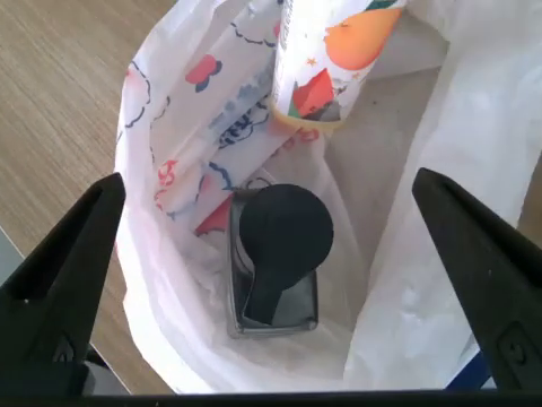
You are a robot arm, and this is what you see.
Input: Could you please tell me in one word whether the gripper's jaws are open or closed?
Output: Open
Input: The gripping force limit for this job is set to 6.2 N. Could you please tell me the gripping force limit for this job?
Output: The gripping force limit is 6.2 N.
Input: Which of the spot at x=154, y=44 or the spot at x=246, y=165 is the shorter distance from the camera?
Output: Should be the spot at x=154, y=44.
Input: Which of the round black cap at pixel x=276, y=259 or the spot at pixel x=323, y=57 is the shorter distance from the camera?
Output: Looks like the round black cap.
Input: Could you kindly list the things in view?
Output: In view are a white plastic bag, a black round-topped object on a dark rectangular item, a white cylinder with fruit pictures, a wood-grain surface and two black gripper jaws.
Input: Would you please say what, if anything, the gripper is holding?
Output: The gripper is not holding anything.
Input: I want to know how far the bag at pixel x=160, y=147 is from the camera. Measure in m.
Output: That's 0.233 meters.
